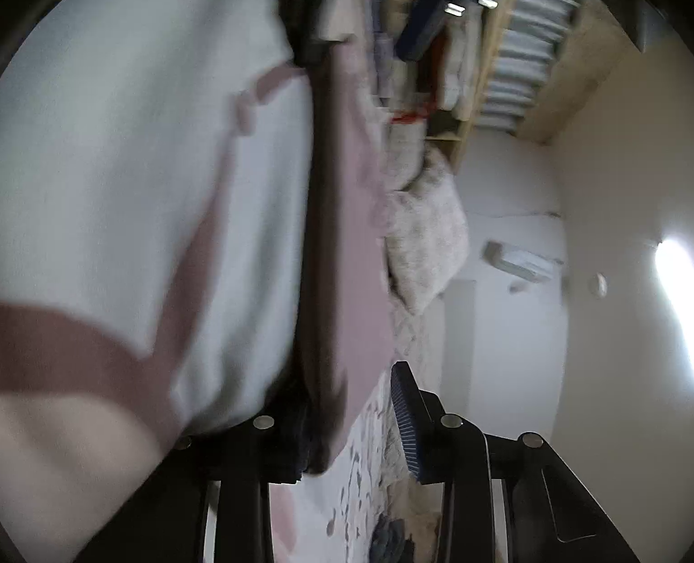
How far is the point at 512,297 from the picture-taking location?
1.20 meters

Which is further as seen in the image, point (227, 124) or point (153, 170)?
point (227, 124)

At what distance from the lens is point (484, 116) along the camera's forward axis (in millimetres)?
1211

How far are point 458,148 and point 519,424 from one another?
1.44 m

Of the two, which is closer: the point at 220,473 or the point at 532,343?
the point at 220,473

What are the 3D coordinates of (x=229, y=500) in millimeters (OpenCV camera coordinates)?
(-26, 47, 43)

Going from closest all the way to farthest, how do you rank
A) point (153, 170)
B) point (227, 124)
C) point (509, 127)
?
point (153, 170) < point (227, 124) < point (509, 127)

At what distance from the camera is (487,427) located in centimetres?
117.5

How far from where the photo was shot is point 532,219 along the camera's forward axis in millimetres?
1189

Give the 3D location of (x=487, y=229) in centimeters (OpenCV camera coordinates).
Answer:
(69.6, -26.6, 124.8)

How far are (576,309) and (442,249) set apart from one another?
3.326 feet

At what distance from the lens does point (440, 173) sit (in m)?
0.73

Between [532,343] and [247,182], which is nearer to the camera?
[247,182]

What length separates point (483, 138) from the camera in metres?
1.27

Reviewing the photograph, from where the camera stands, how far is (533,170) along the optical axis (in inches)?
46.99

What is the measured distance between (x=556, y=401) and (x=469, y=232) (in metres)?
1.04

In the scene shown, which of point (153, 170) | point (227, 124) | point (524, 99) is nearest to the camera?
point (153, 170)

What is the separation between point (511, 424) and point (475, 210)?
114.5 cm

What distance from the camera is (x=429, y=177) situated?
28.40 inches

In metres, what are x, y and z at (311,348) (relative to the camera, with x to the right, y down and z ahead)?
(-0.014, 0.026, 0.104)

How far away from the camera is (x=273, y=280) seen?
0.09 m

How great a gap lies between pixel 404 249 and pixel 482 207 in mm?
799

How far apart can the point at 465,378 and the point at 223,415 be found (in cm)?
138.8
